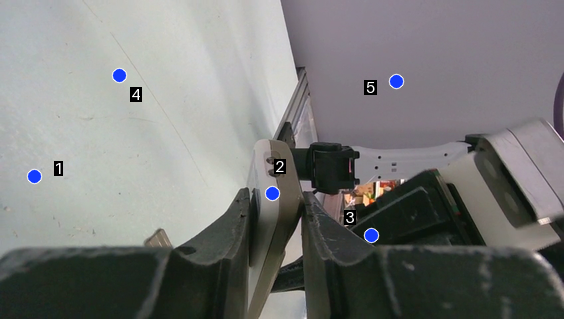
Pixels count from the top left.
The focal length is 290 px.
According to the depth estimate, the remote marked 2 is 11.3 cm from the camera.
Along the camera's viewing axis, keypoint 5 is 70.2 cm out.
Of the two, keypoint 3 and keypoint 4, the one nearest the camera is keypoint 3.
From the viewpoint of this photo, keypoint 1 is 17.8 cm away.
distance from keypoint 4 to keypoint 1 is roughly 10.1 cm
